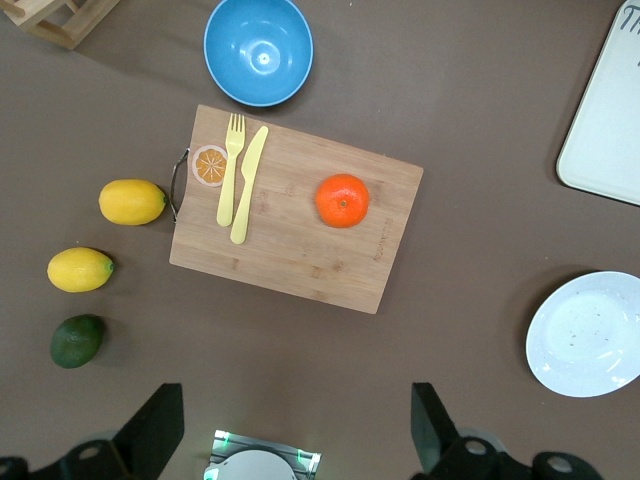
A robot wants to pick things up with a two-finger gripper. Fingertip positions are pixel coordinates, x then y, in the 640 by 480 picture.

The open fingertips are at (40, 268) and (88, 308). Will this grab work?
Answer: No

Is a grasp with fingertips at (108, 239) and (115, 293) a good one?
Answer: No

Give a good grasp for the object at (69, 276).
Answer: [[66, 242], [101, 292]]

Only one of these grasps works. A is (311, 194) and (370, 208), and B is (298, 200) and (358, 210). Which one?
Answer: A

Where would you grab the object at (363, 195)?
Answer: [[313, 213], [372, 187]]

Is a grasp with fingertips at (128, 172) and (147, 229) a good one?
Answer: Yes

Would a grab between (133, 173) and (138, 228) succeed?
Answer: Yes

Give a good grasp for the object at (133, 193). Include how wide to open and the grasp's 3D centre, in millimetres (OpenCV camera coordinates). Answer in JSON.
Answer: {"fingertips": [[134, 171], [138, 230]], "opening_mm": 83, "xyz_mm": [-266, -61, 548]}

